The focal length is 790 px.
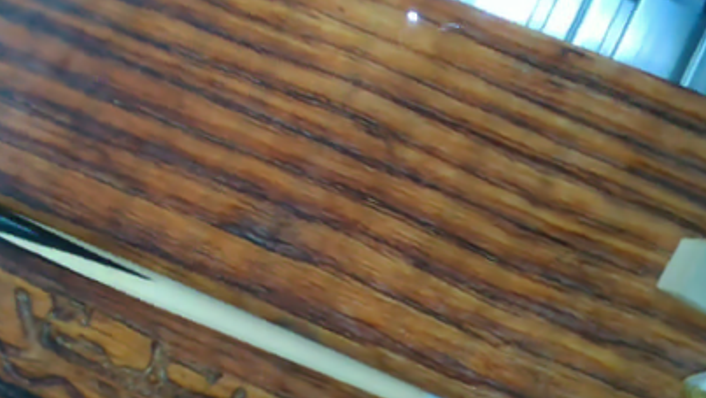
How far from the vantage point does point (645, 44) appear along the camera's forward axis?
1.386 feet

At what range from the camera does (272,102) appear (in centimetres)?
42.4

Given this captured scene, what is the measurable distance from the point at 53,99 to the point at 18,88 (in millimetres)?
19

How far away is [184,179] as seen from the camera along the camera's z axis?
0.42 meters

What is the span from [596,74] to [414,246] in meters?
0.13

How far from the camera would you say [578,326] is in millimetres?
420

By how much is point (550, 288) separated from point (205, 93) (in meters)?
0.21

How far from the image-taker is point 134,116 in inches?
16.73

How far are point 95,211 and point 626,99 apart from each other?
0.947ft

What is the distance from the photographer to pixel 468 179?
42.2cm

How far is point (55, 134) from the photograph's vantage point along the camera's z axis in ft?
1.40

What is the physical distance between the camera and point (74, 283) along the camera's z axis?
424mm

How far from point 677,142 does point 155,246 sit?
28.3 centimetres

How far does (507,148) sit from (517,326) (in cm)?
9.6

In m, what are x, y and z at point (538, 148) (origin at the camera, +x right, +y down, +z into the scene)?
(0.099, -0.027, 0.422)

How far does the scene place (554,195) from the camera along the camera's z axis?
421 millimetres

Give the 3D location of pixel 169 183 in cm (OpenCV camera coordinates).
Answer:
(-9.8, -0.8, 42.4)

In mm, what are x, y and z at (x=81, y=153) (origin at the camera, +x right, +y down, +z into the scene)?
(-144, -24, 425)
